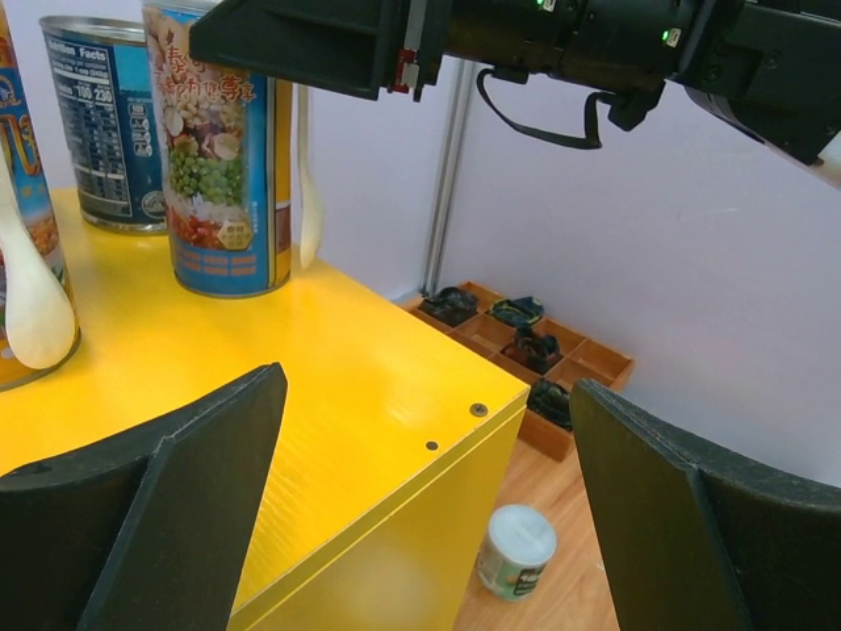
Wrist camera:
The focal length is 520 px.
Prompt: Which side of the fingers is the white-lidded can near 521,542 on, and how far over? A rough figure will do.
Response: Approximately 9 cm right.

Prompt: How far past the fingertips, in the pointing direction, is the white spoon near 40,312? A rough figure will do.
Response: Looks like 4 cm.

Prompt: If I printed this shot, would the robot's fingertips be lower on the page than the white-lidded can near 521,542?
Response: No.

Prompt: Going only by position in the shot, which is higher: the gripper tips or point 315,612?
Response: The gripper tips are higher in the shot.

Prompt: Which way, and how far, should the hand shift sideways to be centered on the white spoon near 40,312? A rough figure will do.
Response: Close to 14 cm left.

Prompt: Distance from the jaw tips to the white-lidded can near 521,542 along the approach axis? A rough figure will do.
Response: Approximately 7 cm.

